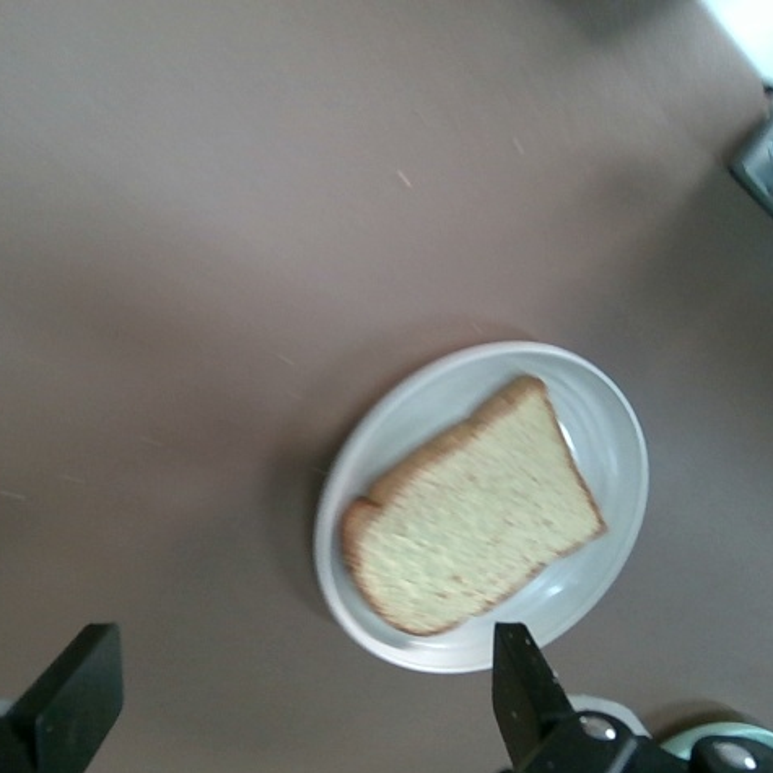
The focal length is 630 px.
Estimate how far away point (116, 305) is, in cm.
28.8
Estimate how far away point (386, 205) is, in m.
0.312
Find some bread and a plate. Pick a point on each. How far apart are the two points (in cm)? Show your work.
Bread: at (490, 503), depth ≈ 36.6 cm
Plate: at (446, 389), depth ≈ 33.9 cm
Offset across the image ≈ 7.2 cm
Depth offset = 36.6 - 33.9 = 2.7 cm
Distance = sqrt(offset across the image^2 + depth offset^2) = sqrt(7.2^2 + 2.7^2) = 7.7 cm
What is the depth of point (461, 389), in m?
0.343
